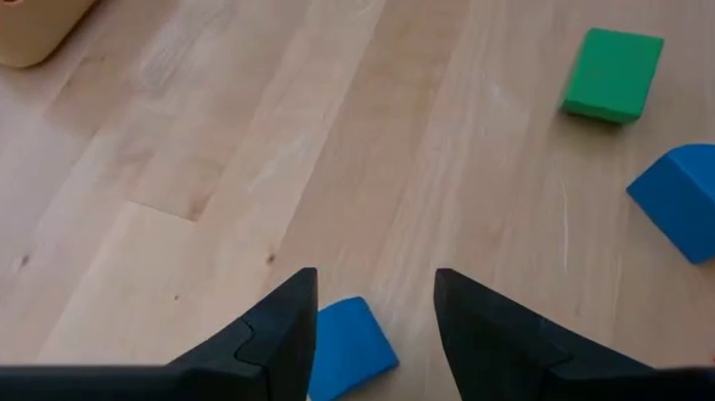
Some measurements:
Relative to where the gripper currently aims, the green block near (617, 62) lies 0.111m to the right and 0.063m up.
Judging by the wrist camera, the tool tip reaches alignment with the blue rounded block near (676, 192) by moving up.
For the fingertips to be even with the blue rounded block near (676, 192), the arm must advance 0.043m.
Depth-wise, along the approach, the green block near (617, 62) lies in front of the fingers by 0.086m.
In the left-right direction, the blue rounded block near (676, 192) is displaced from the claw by 0.115m to the right.
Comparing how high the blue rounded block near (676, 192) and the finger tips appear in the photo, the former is higher.
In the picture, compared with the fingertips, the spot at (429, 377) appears lower.
